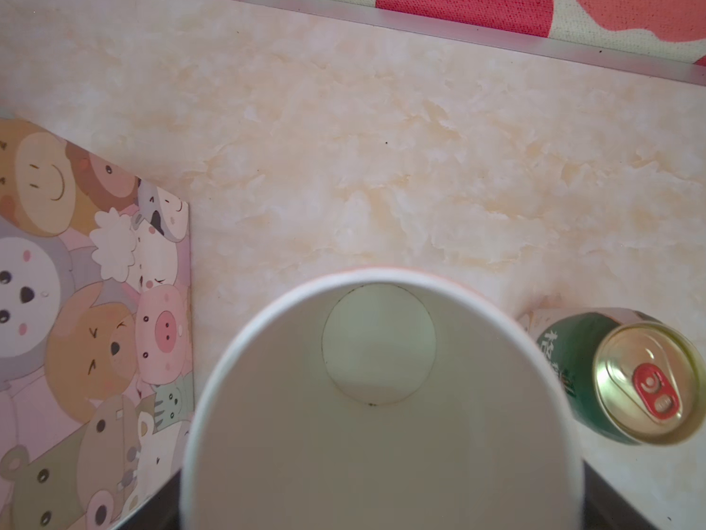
Going by depth from the camera, is the green can at 637,376 the nearer one relative to point 525,183? (Y/N) Y.
What is the depth value of point 395,232? (Unit: cm) 28.3 cm.
Which object lies further away from the lens, point 230,178 or point 641,381? Point 230,178.
Which is further into the scene, point 210,37 or point 470,273? Point 210,37.
